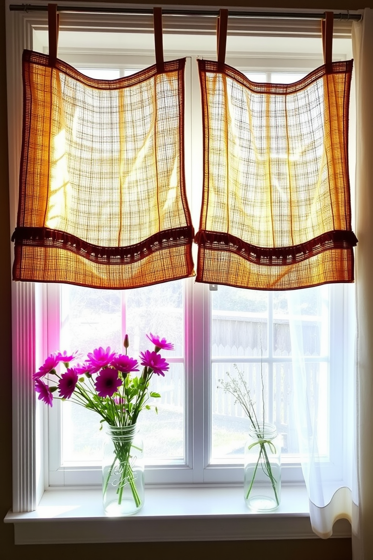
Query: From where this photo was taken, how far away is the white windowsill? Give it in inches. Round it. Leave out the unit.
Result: 48
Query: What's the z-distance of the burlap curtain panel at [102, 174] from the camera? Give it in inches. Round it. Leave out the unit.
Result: 46
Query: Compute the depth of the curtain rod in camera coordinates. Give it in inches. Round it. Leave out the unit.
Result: 46
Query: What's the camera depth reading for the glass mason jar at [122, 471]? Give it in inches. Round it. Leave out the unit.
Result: 47
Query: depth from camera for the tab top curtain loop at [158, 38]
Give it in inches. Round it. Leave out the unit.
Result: 45
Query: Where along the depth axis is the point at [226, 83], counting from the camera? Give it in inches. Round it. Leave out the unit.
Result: 46
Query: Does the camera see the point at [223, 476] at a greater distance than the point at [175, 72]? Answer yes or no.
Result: Yes
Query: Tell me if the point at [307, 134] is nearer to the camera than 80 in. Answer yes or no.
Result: Yes
